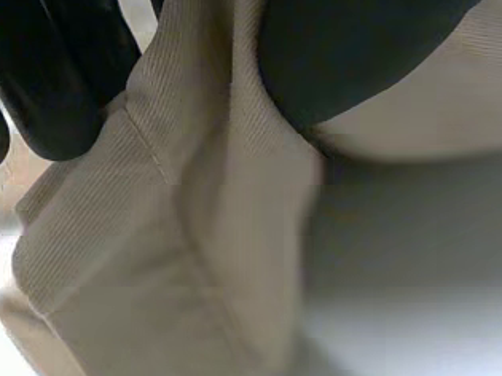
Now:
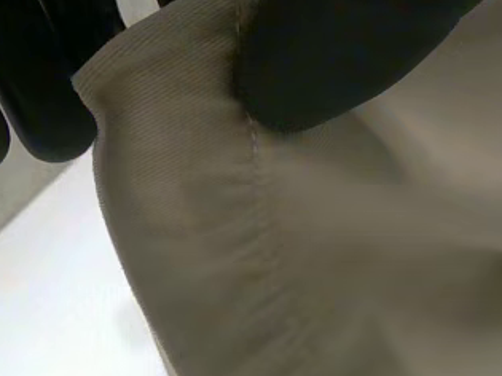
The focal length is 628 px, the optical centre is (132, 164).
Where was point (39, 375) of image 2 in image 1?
out of view
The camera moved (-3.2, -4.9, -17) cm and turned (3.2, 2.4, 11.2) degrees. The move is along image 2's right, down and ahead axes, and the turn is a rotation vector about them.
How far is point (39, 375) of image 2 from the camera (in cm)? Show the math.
Same point in image 1: out of view, so can't triangulate
Estimated depth ≈ 56.7 cm
